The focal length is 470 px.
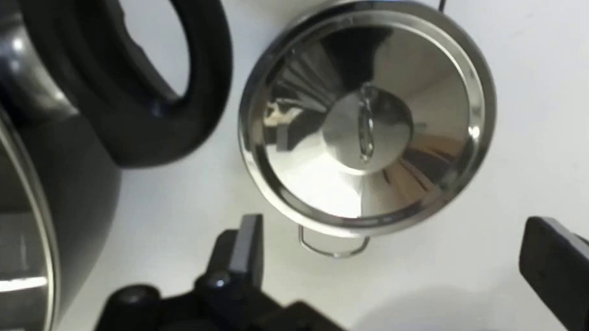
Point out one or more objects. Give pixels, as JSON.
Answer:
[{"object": "silver lid", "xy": [437, 68]}]

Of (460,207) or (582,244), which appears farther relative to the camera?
(460,207)

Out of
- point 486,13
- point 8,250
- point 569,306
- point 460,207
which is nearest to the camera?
point 569,306

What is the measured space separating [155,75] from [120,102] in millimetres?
16

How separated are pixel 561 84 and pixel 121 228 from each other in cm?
26.1

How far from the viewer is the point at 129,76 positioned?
142mm

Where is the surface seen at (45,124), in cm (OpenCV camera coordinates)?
(-8.4, -1.4, 16.2)

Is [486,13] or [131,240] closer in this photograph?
[486,13]

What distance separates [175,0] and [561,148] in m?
0.230

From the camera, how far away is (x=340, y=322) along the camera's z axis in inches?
12.45

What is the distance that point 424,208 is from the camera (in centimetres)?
20.3

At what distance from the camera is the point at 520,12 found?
0.769 ft

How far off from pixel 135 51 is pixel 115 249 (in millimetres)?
180

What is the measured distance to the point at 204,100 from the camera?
0.454 feet

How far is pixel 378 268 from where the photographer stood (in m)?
0.299

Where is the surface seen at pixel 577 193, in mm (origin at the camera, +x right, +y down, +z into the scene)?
(166, 16, 275)

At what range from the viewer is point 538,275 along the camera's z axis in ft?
0.488

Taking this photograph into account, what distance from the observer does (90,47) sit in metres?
0.136
